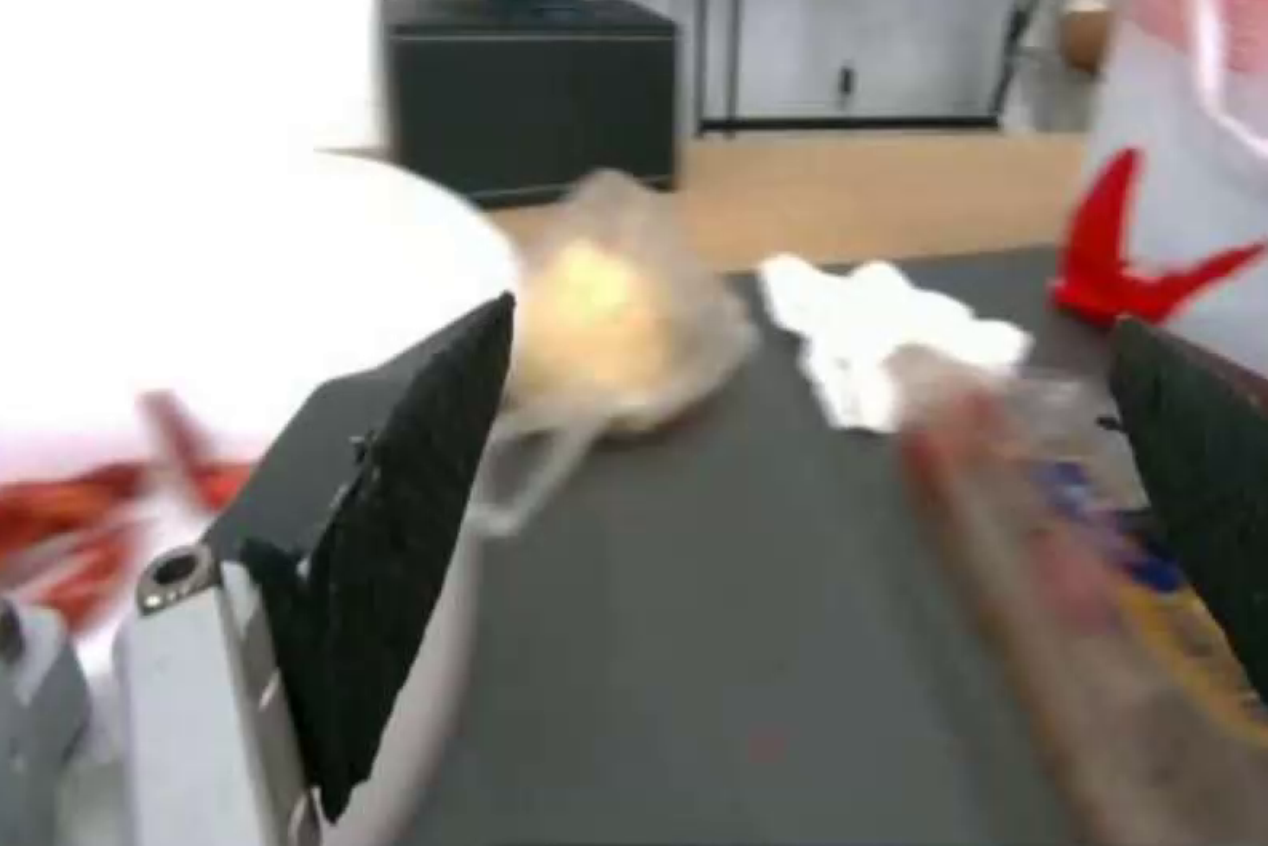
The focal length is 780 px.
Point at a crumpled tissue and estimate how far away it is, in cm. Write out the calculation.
Pixel: (877, 331)
Edges: (885, 434), (898, 267)
Span in pixels = √((898 − 885)² + (434 − 267)²) = 168 px
Real span ≈ 8.6 cm
Depth = focal length × real span ÷ span in pixels = 780 × 8.6 ÷ 168 = 39.9 cm
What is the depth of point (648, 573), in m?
0.271
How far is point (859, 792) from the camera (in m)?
0.212
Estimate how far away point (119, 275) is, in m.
0.264
